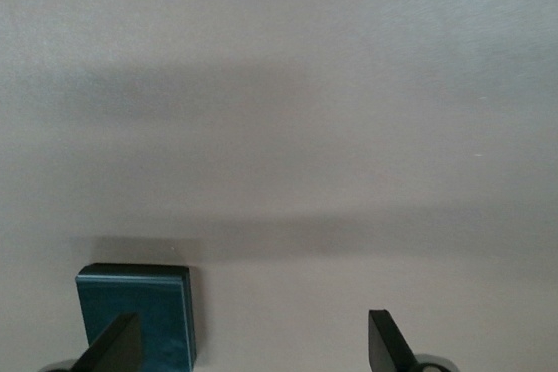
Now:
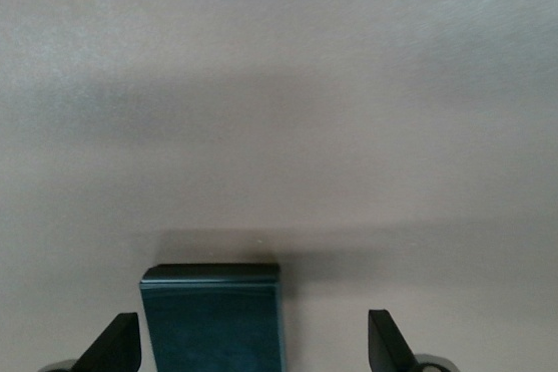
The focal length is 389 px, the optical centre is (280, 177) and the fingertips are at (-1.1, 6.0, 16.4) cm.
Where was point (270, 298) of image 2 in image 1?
[179, 292]
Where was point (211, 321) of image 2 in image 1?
[132, 308]
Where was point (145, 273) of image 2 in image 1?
[82, 269]
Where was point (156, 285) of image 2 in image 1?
[89, 279]
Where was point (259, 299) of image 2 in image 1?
[170, 292]
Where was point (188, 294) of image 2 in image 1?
[114, 287]
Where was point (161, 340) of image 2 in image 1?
[93, 322]
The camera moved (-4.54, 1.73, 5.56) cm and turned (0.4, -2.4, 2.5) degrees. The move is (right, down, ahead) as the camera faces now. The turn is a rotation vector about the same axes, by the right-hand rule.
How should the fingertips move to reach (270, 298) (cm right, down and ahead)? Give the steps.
Same point in image 1: (179, 292)
Lens distortion: small
Corrected for the turn = (179, 292) rotated by (-0.4, 2.4, -2.5) degrees = (201, 298)
Parallax in x = 201 − 270 = -69 px
Pixels from centre = 201 − 280 = -79 px
Depth = (focal length × move right − pixels from centre × move ahead) ÷ parallax = (389 × (-4.54) − (-79) × 5.56) ÷ (-69) = (-1766.06 − (-439.24)) ÷ (-69) = -1326.82 ÷ (-69) = 19.2 cm
Right of the camera = (x − centre x) × depth ÷ focal length = (270 − 280) × 19.2 ÷ 389 = -0.5 cm
Down from the camera = (y − centre y) × depth ÷ focal length = (298 − 177) × 19.2 ÷ 389 = 6.0 cm
Offset = (right, down, depth) − fingertips = (-0.5, 6.0, 19.2) − (-1.1, 6.0, 16.4) = (0.6, 0.0, 2.8) cm
Would the fingertips close on that exact spot? no
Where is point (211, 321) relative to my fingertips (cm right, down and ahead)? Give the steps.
Same point in image 1: (132, 308)
Lens distortion: small
Corrected for the turn = (132, 308) rotated by (-0.4, 2.4, -2.5) degrees = (156, 315)
Parallax in x = 156 − 211 = -55 px
Pixels from centre = 156 − 280 = -124 px
Depth = (focal length × move right − pixels from centre × move ahead) ÷ parallax = (389 × (-4.54) − (-124) × 5.56) ÷ (-55) = (-1766.06 − (-689.44)) ÷ (-55) = -1076.62 ÷ (-55) = 19.6 cm
Right of the camera = (x − centre x) × depth ÷ focal length = (211 − 280) × 19.6 ÷ 389 = -3.5 cm
Down from the camera = (y − centre y) × depth ÷ focal length = (321 − 177) × 19.6 ÷ 389 = 7.3 cm
Offset = (right, down, depth) − fingertips = (-3.5, 7.3, 19.6) − (-1.1, 6.0, 16.4) = (-2.4, 1.3, 3.2) cm
Would the fingertips close on that exact spot? no
